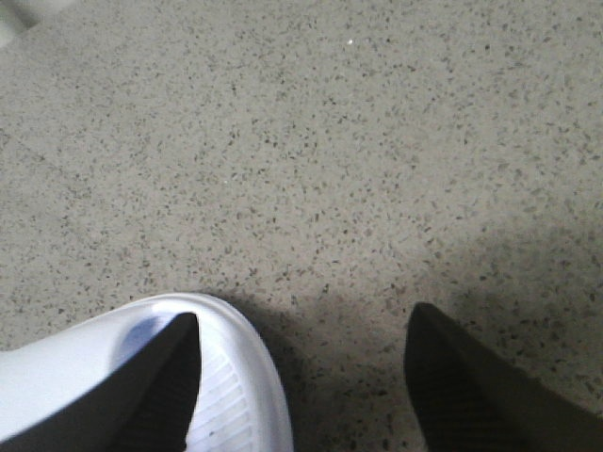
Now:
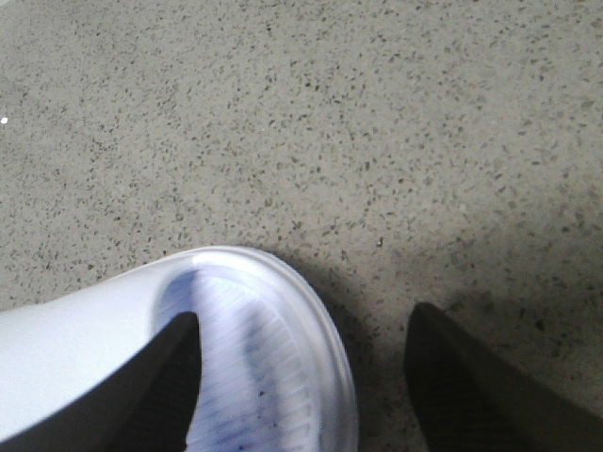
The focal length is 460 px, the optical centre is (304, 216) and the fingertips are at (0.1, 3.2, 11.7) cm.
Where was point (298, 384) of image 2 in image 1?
[243, 423]
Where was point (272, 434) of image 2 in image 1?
out of view
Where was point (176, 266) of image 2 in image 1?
[137, 314]
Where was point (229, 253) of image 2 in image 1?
[186, 301]
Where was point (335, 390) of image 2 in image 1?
[275, 429]
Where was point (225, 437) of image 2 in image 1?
out of view
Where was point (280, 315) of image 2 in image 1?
[229, 360]
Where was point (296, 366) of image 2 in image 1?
[242, 407]
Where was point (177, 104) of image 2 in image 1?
[148, 155]
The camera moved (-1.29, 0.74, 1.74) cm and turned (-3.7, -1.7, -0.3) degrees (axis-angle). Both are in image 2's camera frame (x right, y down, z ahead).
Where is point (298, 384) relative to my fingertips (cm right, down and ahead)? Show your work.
Same point in image 1: (243, 423)
Lens distortion: small
Without the rotation = (243, 423) rotated by (3.7, 1.7, 0.3) degrees = (257, 387)
Disparity in x = 257 - 298 = -41 px
Pixels from centre = 257 - 304 = -47 px
Depth = (focal length * move right - pixels from centre * move ahead) / disparity = (460 * (-1.29) - (-47) * 1.74) / (-41) = (-593.4 - (-81.78)) / (-41) = -511.62 / (-41) = 12.5 cm
Right of the camera = (x - centre x) * depth / focal length = (298 - 304) * 12.5 / 460 = -0.2 cm
Down from the camera = (y - centre y) * depth / focal length = (384 - 216) * 12.5 / 460 = 4.6 cm
From the fingertips = (right, down, depth) - fingertips = (-0.2, 4.6, 12.5) - (0.1, 3.2, 11.7) = (-0.3, 1.4, 0.8) cm
Between the fingers? maybe
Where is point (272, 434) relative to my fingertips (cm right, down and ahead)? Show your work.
Same point in image 1: out of view, so can't triangulate
Depth: about 12.8 cm
Right of the camera = (x - centre x) * depth / focal length = (272 - 304) * 12.8 / 460 = -0.9 cm
Down from the camera = (y - centre y) * depth / focal length = (434 - 216) * 12.8 / 460 = 6.1 cm
From the fingertips = (right, down, depth) - fingertips = (-0.9, 6.1, 12.8) - (0.1, 3.2, 11.7) = (-1.0, 2.9, 1.1) cm
Between the fingers? no
